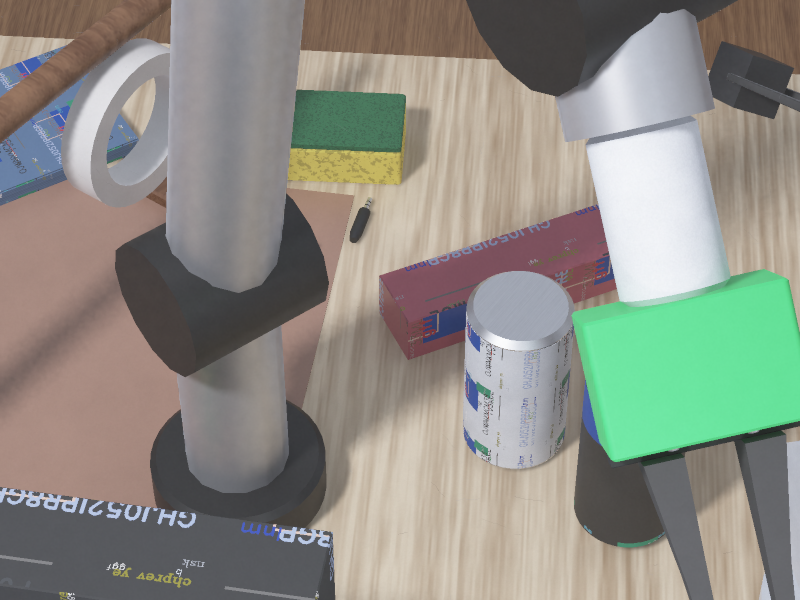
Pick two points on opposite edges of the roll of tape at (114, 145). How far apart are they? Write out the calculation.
Physical size ≈ 10.1 cm
Opposite edges: (113, 206), (116, 51)
Apparent size = sqrt((116 - 113)^2 + (206 - 51)^2) = 155 px
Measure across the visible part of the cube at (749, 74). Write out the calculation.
Physical size ≈ 3.7 cm
Opposite edges: (737, 108), (758, 52)
Apparent size = sqrt((758 - 737)^2 + (108 - 52)^2) = 60 px
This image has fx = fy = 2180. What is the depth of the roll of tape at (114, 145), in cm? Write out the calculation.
Depth = focal length * physical size / apparent size = 2180 * 10.1 / 155 = 142.1 cm
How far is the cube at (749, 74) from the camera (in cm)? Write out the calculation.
Depth = focal length * physical size / apparent size = 2180 * 3.7 / 60 = 134.4 cm
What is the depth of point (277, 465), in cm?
133.3
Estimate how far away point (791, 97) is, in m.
1.33
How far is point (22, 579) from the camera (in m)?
1.00
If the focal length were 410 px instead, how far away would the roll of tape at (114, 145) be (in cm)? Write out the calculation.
Depth = focal length * physical size / apparent size = 410 * 10.1 / 155 = 26.7 cm
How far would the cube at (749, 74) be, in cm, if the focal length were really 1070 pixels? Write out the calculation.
Depth = focal length * physical size / apparent size = 1070 * 3.7 / 60 = 66.0 cm
